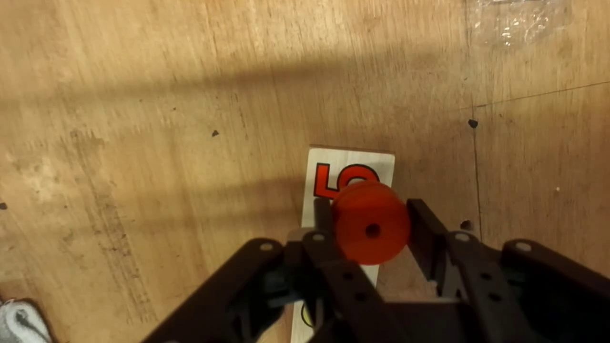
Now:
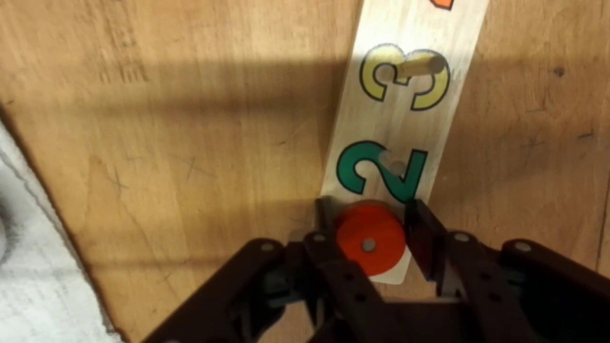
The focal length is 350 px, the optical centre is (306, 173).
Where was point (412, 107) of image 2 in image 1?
hidden
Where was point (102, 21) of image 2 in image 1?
[126, 290]
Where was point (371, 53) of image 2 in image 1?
hidden
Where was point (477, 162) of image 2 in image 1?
out of view
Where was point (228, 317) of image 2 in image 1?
on the gripper
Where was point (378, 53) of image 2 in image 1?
hidden
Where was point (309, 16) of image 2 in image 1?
hidden
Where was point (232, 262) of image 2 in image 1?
on the gripper
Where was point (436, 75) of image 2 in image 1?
hidden
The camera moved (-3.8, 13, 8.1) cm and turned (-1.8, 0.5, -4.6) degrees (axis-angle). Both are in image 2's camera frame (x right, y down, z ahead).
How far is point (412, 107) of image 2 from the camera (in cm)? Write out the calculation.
Match in image 1: hidden, so can't triangulate
Depth ≈ 16.8 cm
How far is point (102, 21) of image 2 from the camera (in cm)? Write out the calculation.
Match in image 1: (126, 290)
Lens distortion: small
With the camera's turn undone = (126, 290) rotated by (1.8, -0.5, 4.6) degrees = (115, 264)
Shift in y = 264 - 21 = 243 px
Pixels from centre = 264 - 173 = 91 px
Depth = (focal length * move down - pixels from centre * move ahead) / shift = (350 * 13 - 91 * 8.1) / 243 = (4550 - 737.1) / 243 = 3812.9 / 243 = 15.7 cm
